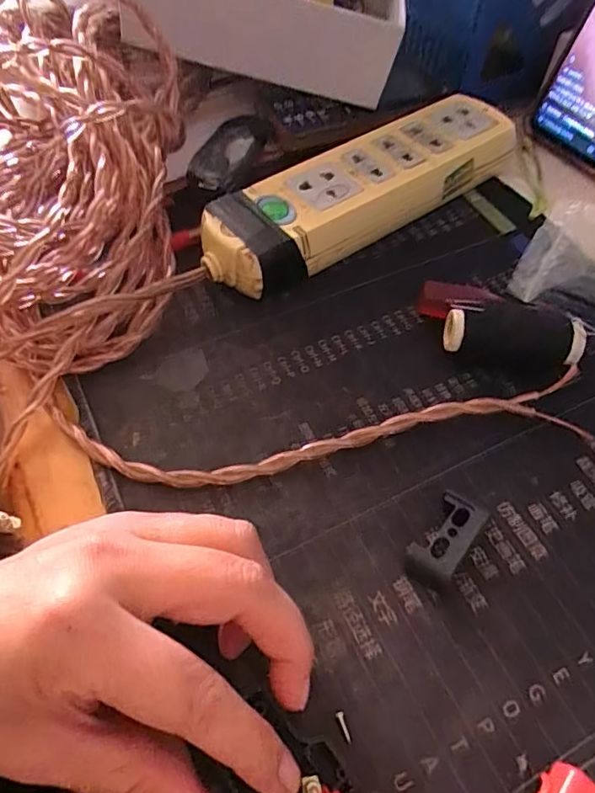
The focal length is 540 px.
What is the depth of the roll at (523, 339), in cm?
26.6
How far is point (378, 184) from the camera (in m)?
0.304
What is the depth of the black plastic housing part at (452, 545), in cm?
21.9
